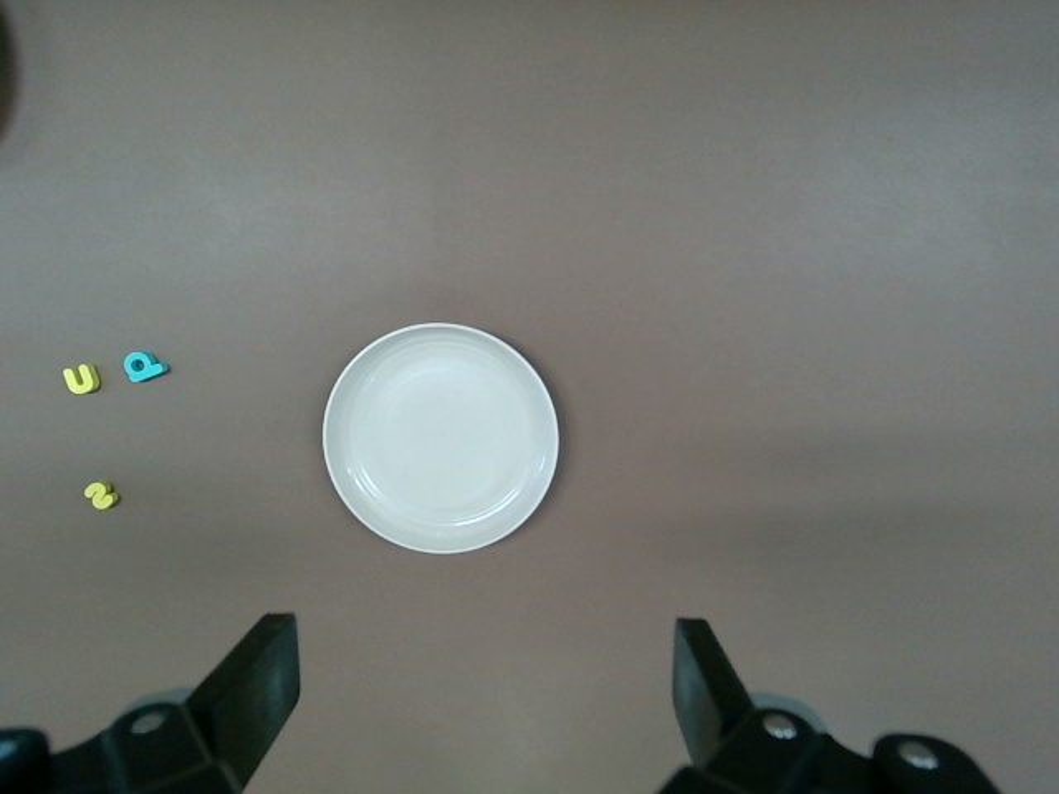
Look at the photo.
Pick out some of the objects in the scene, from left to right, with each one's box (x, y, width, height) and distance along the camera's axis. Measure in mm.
yellow letter: [63, 364, 38, 31], 559 mm
yellow letter: [84, 480, 37, 29], 571 mm
white plate: [323, 324, 236, 230], 559 mm

